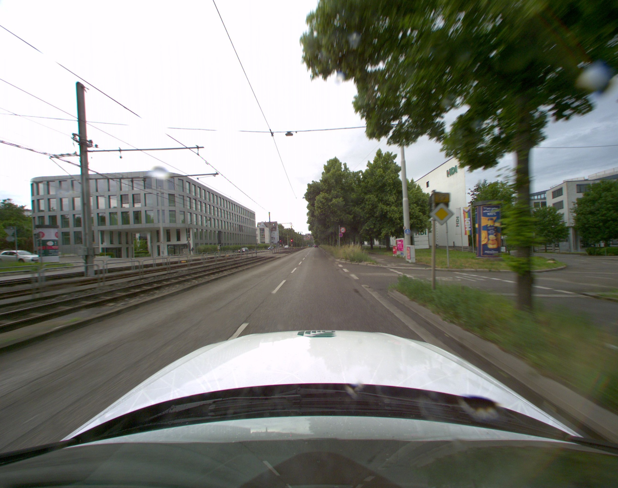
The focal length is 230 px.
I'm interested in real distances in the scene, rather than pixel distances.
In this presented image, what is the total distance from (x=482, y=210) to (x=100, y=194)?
64.4 metres

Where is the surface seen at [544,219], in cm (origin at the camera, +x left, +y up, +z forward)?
(-5919, 592, 5909)

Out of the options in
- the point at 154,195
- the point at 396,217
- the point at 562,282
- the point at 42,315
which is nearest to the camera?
the point at 42,315

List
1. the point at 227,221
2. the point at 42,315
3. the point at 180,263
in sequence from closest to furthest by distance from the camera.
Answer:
the point at 42,315
the point at 180,263
the point at 227,221

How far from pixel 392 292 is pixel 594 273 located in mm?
11986

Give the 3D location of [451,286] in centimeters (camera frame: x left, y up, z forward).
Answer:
(-383, -119, 641)

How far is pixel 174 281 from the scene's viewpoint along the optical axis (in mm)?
12238

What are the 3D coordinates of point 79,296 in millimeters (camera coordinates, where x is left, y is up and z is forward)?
(8598, -1935, 8487)

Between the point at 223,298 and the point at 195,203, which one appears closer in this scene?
the point at 223,298

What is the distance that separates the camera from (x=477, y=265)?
13.7 meters

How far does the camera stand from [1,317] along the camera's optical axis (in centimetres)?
591

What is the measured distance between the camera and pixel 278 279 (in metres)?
10.4

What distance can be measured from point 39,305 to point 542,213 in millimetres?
83630

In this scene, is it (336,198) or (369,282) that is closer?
(369,282)

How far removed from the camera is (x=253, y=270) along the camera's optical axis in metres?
15.4

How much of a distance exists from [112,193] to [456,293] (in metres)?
62.6

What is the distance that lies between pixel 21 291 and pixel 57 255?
70.9ft

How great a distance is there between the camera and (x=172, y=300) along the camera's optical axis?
22.7ft

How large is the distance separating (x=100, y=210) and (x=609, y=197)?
278 ft

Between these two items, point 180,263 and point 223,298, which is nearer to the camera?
point 223,298

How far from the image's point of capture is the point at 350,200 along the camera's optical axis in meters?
30.8

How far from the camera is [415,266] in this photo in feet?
48.4

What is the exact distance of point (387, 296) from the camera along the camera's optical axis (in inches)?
262
